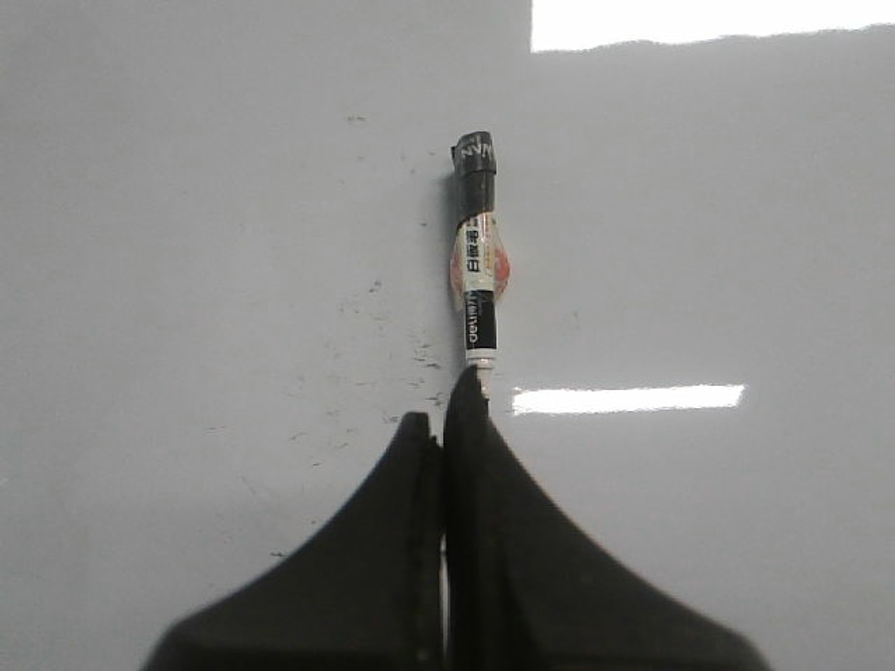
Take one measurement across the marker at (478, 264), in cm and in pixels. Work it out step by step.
Real size ≈ 2.8 cm
Edges: (450, 264), (508, 264)
Size in the image = 508 - 450 = 58 px
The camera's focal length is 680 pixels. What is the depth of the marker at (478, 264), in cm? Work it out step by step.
Depth = focal length · real size / size in the image = 680 · 2.8 / 58 = 32.8 cm
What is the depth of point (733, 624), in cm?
31.0
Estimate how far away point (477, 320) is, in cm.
31.5
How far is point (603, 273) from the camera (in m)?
0.34
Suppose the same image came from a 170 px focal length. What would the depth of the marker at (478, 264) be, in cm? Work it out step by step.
Depth = focal length · real size / size in the image = 170 · 2.8 / 58 = 8.2 cm
